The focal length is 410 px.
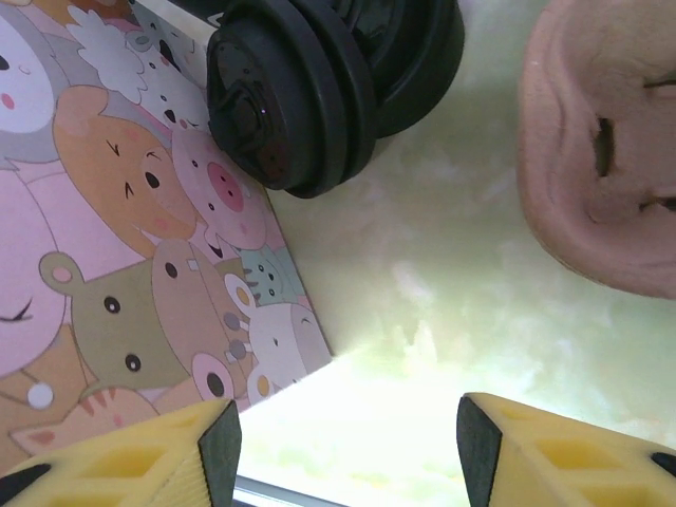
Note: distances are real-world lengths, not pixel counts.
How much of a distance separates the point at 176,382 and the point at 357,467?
0.415ft

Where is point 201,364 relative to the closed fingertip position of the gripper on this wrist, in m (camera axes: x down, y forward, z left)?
(0.002, 0.050, 0.050)

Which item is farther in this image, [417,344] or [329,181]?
[417,344]

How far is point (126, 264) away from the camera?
0.13m

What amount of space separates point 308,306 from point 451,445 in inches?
3.86

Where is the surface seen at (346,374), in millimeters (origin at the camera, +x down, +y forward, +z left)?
(64, 218, -3)

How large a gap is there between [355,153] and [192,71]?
11.5 centimetres

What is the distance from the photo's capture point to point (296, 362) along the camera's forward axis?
0.624 feet

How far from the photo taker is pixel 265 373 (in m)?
0.17

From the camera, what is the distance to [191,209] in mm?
170

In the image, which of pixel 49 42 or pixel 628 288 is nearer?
pixel 628 288

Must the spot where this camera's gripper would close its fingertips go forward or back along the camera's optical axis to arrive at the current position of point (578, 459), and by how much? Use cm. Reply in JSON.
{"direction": "back", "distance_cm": 2.3}

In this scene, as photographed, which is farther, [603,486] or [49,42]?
[49,42]

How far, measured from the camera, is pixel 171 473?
0.06 m

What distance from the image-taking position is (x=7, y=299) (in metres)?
0.10

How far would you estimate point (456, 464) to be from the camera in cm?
19.5

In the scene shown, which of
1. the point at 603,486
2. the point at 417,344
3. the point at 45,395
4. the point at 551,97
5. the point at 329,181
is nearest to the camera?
the point at 603,486

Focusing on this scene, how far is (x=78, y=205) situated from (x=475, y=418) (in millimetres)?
126

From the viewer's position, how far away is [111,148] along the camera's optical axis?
0.14m

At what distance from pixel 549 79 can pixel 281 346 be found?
14.5 centimetres

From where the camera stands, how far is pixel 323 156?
0.552 feet

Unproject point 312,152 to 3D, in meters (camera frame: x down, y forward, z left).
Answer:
(-0.041, 0.166, 0.012)

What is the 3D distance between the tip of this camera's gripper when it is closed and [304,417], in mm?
148

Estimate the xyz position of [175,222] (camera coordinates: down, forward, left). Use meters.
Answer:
(-0.012, 0.160, 0.064)

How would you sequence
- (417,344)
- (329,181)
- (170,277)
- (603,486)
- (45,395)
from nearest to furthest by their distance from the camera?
1. (603,486)
2. (45,395)
3. (170,277)
4. (329,181)
5. (417,344)

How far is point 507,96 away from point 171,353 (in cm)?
17.6

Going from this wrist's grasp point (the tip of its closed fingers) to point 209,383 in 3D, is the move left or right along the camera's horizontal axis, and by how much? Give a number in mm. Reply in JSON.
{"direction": "left", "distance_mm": 47}
